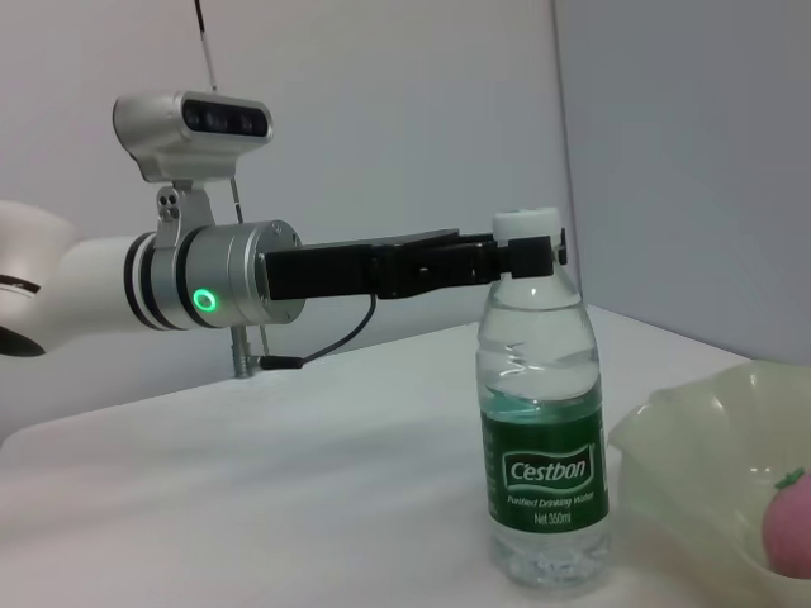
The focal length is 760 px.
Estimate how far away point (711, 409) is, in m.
0.438
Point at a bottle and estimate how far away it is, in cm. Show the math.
Position in the image: (536, 357)
Edge pixels: (480, 404), (599, 394)
Span in pixels = sqrt((599 - 480)^2 + (404 - 394)^2) = 119 px
Physical span: about 5.4 cm
Depth = focal length * physical span / span in pixels = 760 * 5.4 / 119 = 34.5 cm
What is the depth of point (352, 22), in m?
0.754
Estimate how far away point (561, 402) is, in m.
0.340
